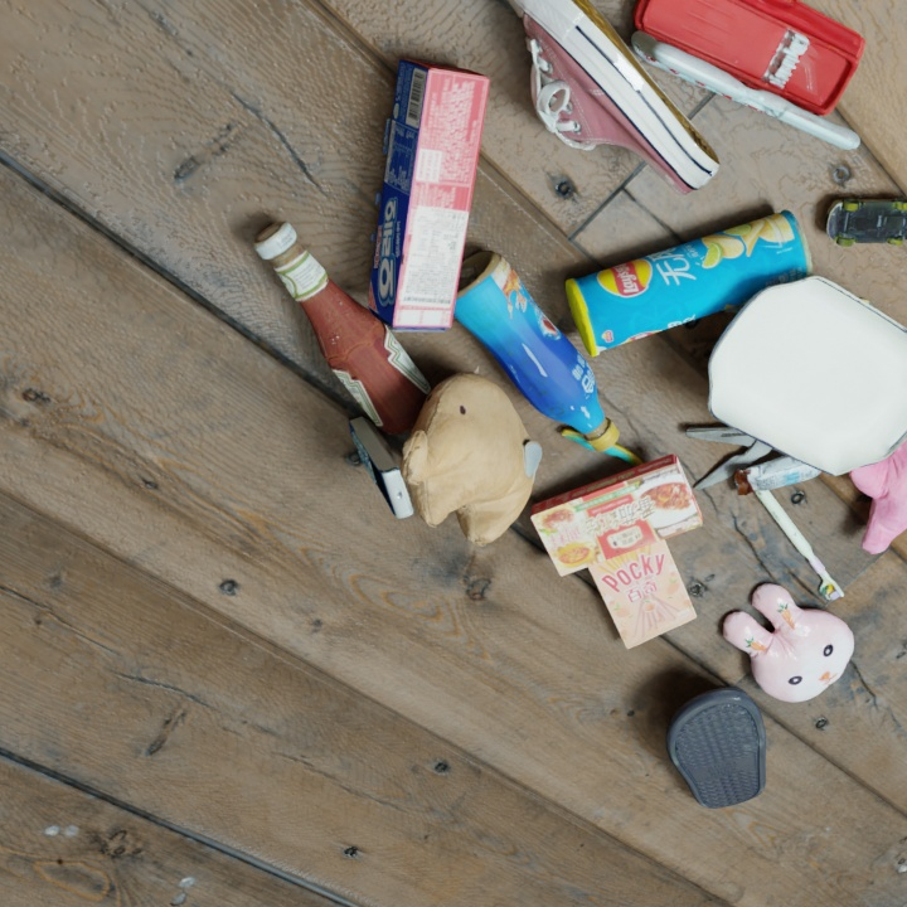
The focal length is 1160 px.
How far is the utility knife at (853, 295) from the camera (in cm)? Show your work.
Edge pixels: (728, 306), (867, 300)
Real size parallel to the image plane: about 13.4 cm
Size in pixels = sqrt((867 - 728)^2 + (306 - 300)^2) = 139 px
Depth = focal length * real size / size in pixels = 1160 * 13.4 / 139 = 111.8 cm
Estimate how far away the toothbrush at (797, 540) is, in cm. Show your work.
Edge pixels: (757, 490), (837, 600)
Real size parallel to the image plane: about 14.6 cm
Size in pixels = sqrt((837 - 757)^2 + (600 - 490)^2) = 136 px
Depth = focal length * real size / size in pixels = 1160 * 14.6 / 136 = 124.5 cm
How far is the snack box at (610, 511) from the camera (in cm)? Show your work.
Edge pixels: (541, 542), (692, 487)
Real size parallel to the image plane: about 15.6 cm
Size in pixels = sqrt((692 - 541)^2 + (542 - 487)^2) = 161 px
Depth = focal length * real size / size in pixels = 1160 * 15.6 / 161 = 112.4 cm
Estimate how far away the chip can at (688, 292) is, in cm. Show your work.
Edge pixels: (573, 319), (804, 240)
Real size parallel to the image plane: about 21.8 cm
Size in pixels = sqrt((804 - 573)^2 + (319 - 240)^2) = 244 px
Depth = focal length * real size / size in pixels = 1160 * 21.8 / 244 = 103.6 cm
